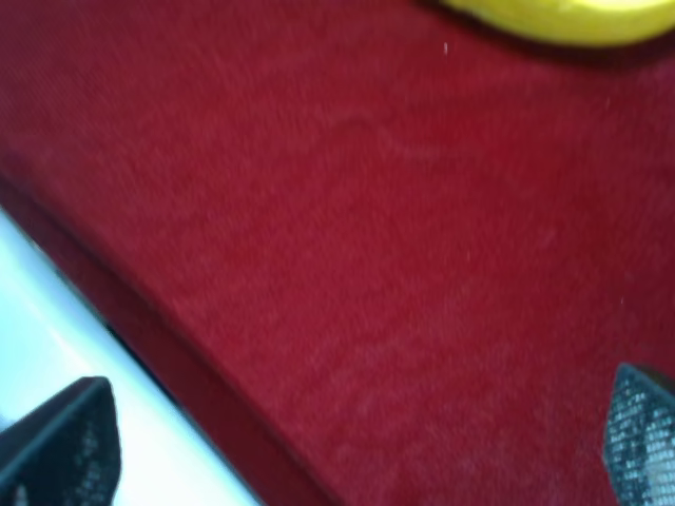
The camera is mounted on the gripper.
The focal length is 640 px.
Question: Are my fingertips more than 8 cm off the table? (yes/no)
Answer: yes

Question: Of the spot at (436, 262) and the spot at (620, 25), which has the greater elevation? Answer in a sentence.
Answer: The spot at (620, 25) is higher.

